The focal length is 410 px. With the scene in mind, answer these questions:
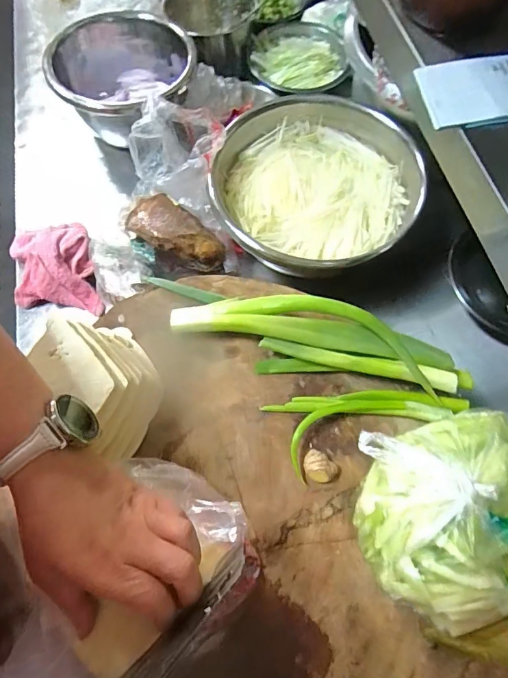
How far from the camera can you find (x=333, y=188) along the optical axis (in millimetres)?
527

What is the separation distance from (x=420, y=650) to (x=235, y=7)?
93.5 centimetres

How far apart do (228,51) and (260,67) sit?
64mm

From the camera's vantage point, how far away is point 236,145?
55.0cm

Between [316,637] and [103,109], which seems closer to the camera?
[316,637]

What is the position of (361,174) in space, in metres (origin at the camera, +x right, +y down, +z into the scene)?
(0.146, -0.222, 0.550)

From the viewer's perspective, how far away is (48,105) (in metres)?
0.68

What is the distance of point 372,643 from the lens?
318 millimetres

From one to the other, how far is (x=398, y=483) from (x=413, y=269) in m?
0.38

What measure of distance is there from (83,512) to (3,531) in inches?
6.13

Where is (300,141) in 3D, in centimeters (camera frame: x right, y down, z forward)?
(6.6, -28.0, 57.6)

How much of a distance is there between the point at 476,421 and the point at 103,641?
320 millimetres

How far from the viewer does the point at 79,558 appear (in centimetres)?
24.1

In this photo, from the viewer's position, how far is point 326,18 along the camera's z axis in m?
0.72

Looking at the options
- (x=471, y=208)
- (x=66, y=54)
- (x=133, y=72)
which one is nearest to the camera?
(x=471, y=208)

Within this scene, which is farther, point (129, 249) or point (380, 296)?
point (380, 296)

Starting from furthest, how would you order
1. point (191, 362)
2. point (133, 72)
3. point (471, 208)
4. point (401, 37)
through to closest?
point (133, 72) → point (471, 208) → point (401, 37) → point (191, 362)

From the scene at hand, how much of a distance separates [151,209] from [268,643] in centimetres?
46.8

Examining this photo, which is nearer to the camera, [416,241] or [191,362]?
[191,362]

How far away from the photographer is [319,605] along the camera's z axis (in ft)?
1.07

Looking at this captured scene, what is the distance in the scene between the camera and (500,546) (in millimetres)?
277

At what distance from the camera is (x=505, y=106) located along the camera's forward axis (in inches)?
15.03

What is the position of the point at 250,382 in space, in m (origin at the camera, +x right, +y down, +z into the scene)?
(-0.004, 0.042, 0.395)
